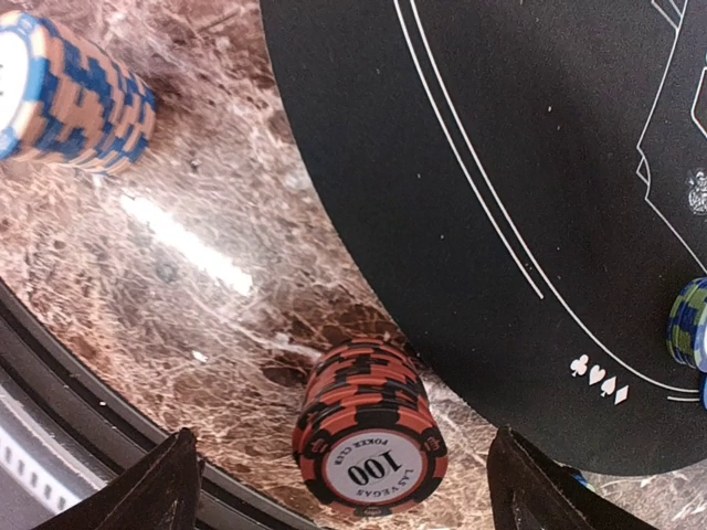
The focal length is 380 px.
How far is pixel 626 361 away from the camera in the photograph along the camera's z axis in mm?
123

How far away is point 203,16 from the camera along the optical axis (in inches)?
4.24

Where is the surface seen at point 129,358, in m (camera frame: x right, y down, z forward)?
(-0.084, 0.036, 0.130)

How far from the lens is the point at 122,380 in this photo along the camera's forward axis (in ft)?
0.433

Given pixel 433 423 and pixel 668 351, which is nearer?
pixel 433 423

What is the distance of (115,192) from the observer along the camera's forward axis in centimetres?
11.9

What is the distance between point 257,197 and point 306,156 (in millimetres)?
21

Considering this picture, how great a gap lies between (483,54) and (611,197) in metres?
0.069

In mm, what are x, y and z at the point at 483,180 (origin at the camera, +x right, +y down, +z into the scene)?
(45, -27, 114)

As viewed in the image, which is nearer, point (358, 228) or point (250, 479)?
point (358, 228)

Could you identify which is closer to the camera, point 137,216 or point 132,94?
point 132,94

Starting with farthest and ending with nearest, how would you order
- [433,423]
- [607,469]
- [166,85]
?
[607,469] > [166,85] > [433,423]

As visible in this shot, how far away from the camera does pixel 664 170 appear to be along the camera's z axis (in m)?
0.110

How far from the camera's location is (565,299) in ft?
0.392

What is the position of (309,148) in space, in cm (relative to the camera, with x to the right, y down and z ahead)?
(-1.0, -3.6, 11.4)

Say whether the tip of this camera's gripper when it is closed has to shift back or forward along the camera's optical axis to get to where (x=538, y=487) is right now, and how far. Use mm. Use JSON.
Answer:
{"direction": "back", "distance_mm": 28}

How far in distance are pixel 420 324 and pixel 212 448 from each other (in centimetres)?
9.7

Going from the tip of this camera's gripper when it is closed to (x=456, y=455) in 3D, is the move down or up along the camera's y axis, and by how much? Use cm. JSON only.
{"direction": "down", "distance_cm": 2.4}

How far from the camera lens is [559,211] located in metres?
0.114

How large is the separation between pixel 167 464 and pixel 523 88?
152 mm

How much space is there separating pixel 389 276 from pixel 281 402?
6.0 centimetres

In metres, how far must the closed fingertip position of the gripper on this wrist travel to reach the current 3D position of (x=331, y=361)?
0.032

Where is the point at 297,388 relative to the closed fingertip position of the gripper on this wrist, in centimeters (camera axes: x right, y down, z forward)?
(-1.7, -0.8, 3.6)

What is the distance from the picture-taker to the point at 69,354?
13.1 centimetres

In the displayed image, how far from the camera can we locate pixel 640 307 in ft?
0.392

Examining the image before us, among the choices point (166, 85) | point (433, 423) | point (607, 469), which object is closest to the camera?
point (433, 423)

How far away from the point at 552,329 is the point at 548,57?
0.319 ft
